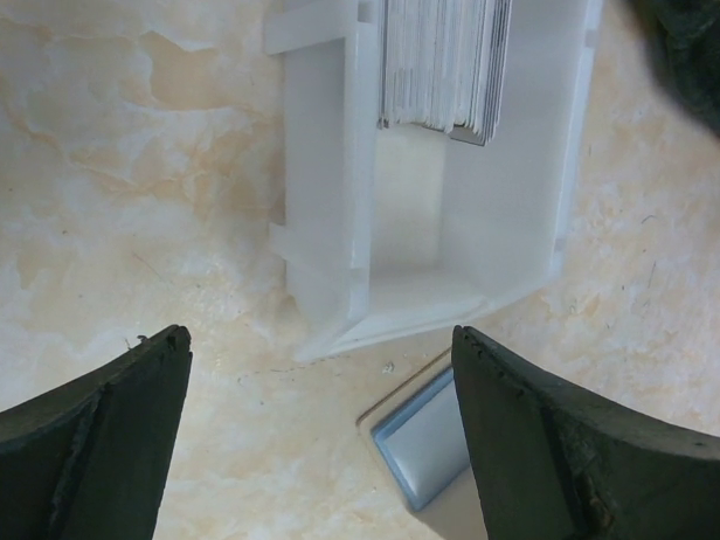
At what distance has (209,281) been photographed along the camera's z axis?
23.8 cm

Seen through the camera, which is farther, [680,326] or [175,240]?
[680,326]

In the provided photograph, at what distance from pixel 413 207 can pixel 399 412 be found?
13.4cm

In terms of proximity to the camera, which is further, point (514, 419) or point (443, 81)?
point (443, 81)

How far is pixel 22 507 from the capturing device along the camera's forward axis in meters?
0.062

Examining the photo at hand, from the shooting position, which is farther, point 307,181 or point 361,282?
point 307,181

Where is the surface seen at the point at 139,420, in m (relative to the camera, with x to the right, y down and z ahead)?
(-0.047, 0.032, 0.103)

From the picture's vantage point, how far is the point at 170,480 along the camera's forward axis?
25.5 cm

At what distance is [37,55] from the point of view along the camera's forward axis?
0.178 m

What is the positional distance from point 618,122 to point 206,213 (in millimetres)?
300

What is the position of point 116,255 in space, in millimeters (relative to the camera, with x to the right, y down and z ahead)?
(-107, -6, 212)

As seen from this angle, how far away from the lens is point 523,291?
260 mm

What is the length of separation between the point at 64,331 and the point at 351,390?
163 mm

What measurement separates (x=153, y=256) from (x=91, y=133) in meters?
0.057

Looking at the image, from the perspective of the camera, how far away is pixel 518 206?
25.6 centimetres

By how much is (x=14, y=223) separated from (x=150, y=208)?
0.053 metres

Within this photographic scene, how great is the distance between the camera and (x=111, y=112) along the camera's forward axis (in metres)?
0.197

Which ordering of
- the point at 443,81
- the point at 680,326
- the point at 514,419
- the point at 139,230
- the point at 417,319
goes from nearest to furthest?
1. the point at 514,419
2. the point at 443,81
3. the point at 139,230
4. the point at 417,319
5. the point at 680,326

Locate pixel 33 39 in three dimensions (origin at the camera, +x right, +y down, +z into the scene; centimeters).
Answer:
(-12.1, -8.5, 17.6)

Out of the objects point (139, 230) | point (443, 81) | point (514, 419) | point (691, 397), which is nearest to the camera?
point (514, 419)

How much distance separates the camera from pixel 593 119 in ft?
1.162

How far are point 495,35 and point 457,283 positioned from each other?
0.134m

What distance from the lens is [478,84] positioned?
0.196 metres
